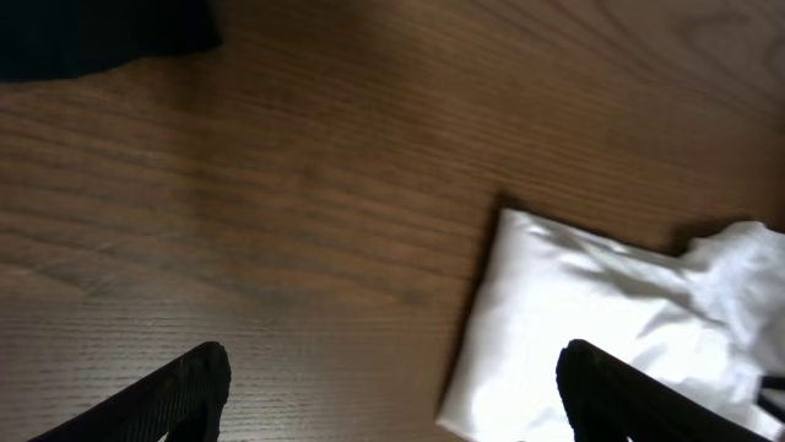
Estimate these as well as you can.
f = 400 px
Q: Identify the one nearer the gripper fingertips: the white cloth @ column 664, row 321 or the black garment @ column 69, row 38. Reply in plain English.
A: The black garment.
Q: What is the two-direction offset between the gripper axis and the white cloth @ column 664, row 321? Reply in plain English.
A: It's 8.3 inches right and 5.3 inches down.
